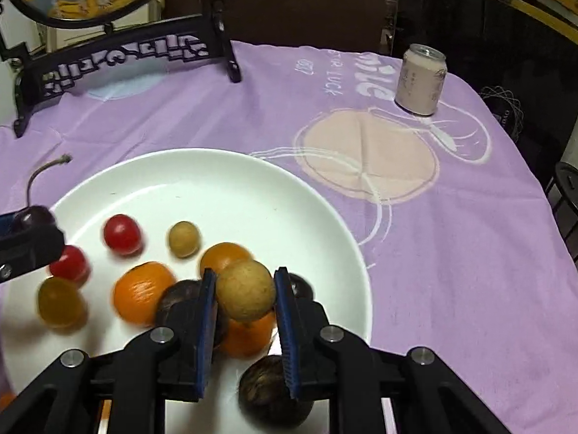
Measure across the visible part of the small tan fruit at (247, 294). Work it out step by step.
Real span ≈ 2.4 cm
Endpoints: (232, 263), (259, 318)
Apparent span = sqrt((259 - 232)^2 + (318 - 263)^2) = 61 px
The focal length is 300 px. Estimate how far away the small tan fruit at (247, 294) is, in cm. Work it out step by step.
Distance from the camera = focal length * real span / apparent span = 300 * 2.4 / 61 = 11.8 cm
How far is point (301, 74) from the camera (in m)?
0.441
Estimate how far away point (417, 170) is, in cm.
27.8
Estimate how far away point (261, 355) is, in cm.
16.8
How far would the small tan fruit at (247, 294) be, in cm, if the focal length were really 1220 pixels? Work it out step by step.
Distance from the camera = focal length * real span / apparent span = 1220 * 2.4 / 61 = 48.0 cm
